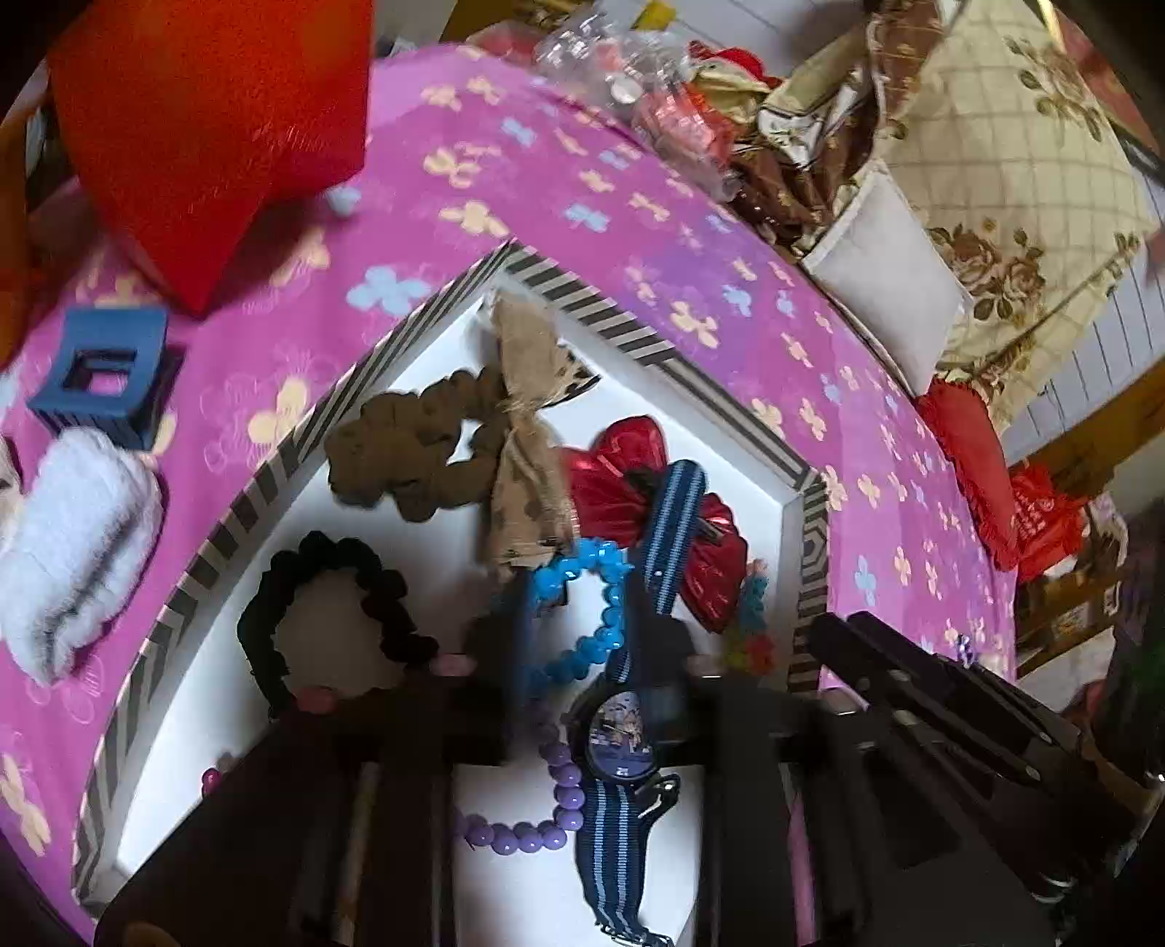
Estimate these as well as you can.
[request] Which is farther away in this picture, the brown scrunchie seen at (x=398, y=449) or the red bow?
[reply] red bow
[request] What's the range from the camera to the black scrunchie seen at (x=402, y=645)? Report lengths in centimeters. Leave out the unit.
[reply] 12.7
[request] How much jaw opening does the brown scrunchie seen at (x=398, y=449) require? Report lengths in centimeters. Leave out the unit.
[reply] 4.1
